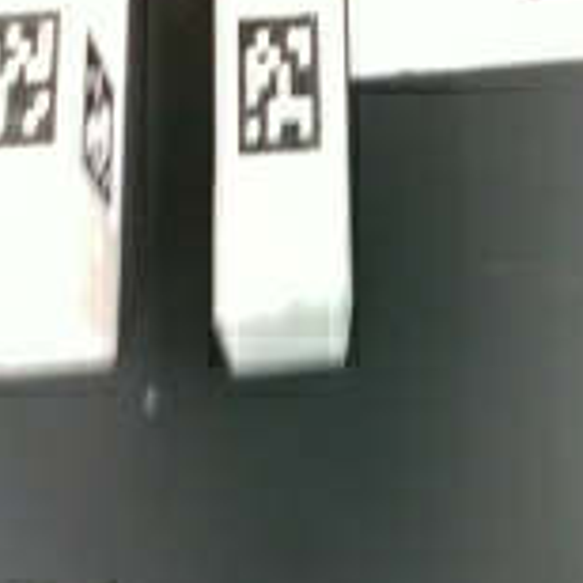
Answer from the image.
camera to the spot at [463, 569] distance pls
Tell me briefly.
Answer:
Approximately 6.0 in.
camera to the spot at [17, 266] distance pls
Tell me briefly.
Answer:
Approximately 5.4 in.
camera to the spot at [459, 342] distance pls
Tell me briefly.
Answer:
Approximately 6.3 in.
camera to the spot at [54, 145] distance pls
Tell me briefly.
Answer:
Approximately 5.5 in.
camera to the spot at [490, 524] distance pls
Tell me briefly.
Answer:
Approximately 6.0 in.
camera to the spot at [24, 278] distance pls
Tell me briefly.
Answer:
Approximately 5.4 in.
